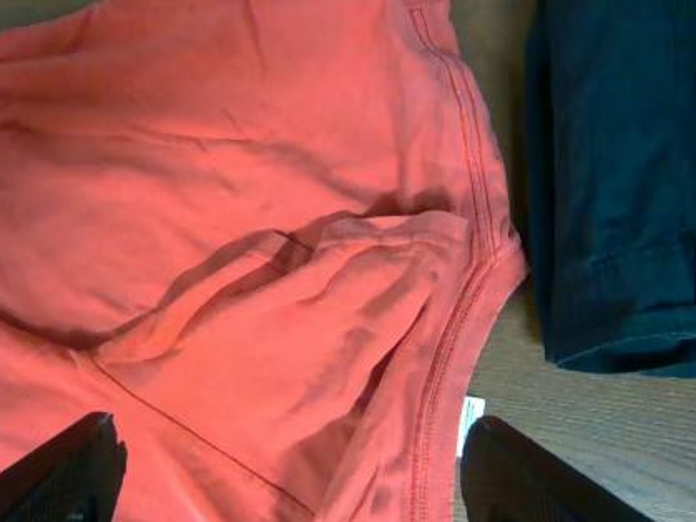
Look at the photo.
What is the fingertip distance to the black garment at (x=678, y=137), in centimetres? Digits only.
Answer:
22.8
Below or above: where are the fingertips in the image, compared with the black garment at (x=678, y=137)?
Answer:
below
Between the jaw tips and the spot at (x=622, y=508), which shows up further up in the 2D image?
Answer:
the jaw tips
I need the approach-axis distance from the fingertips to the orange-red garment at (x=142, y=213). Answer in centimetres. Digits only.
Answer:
24.5
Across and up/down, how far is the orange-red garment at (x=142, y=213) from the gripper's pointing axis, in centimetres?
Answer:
left: 9.5; down: 5.2
